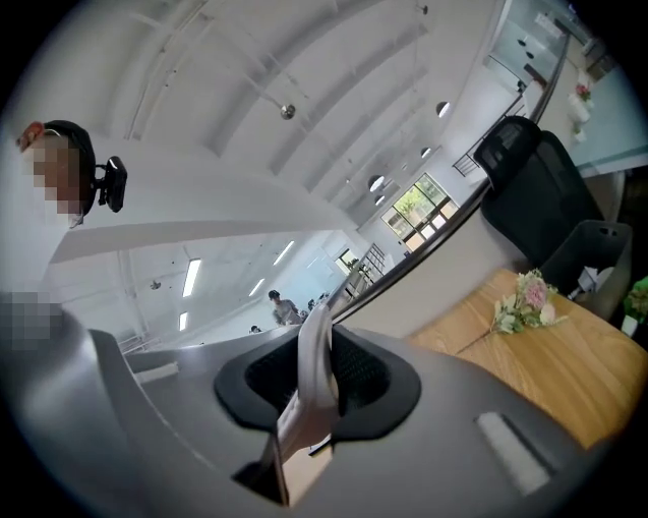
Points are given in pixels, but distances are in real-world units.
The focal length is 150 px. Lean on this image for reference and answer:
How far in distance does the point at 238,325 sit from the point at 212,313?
1177 millimetres

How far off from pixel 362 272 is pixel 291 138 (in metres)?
3.212

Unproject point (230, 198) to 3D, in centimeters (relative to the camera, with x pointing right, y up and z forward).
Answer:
(-104.0, 66.3, 148.0)

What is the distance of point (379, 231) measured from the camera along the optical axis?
702.7 centimetres

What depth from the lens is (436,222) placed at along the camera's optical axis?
20.465ft

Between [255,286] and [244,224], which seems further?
[255,286]

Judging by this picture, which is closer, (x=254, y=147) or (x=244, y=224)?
(x=244, y=224)

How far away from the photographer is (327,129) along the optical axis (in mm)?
2943

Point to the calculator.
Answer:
(312,377)

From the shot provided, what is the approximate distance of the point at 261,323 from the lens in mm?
6383

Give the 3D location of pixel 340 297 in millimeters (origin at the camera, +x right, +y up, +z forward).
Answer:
(220, -524, 2039)

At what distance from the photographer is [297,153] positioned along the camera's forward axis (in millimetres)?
3025

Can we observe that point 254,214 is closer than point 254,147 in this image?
Yes

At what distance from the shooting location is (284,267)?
6.434 meters

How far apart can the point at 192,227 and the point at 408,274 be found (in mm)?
1490

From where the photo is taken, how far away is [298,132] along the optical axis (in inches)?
101.74

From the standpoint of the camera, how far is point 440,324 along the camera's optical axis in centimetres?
50.3

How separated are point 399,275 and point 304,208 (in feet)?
9.895
